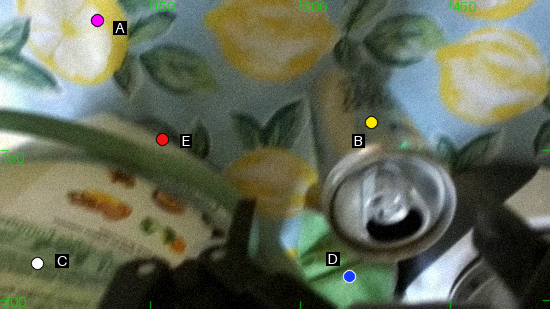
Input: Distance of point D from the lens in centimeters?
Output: 32.3 cm
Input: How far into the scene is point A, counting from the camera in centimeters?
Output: 27.7 cm
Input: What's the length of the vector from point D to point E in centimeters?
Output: 18.0 cm
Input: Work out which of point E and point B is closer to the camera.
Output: Point B
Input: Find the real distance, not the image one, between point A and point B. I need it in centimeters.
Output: 20.3 cm
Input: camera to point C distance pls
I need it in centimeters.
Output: 14.5 cm
